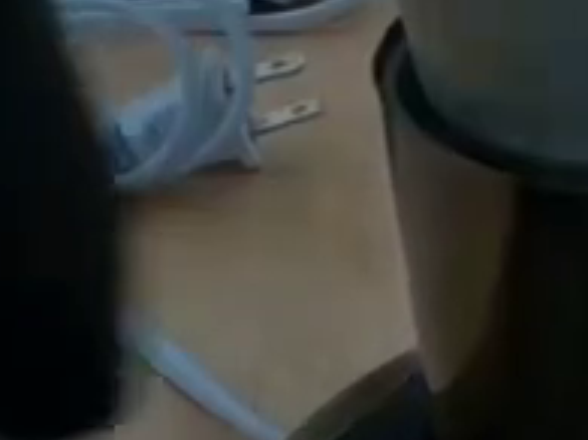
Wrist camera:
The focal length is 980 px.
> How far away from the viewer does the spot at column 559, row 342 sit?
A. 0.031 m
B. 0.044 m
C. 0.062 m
C
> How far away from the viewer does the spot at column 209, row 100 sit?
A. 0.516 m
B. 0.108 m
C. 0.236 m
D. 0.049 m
C
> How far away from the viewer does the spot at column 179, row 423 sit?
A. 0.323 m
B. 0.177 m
B
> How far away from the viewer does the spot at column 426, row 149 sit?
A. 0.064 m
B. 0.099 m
A
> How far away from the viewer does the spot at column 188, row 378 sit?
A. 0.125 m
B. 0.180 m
B
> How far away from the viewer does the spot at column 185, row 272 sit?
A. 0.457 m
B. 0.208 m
B
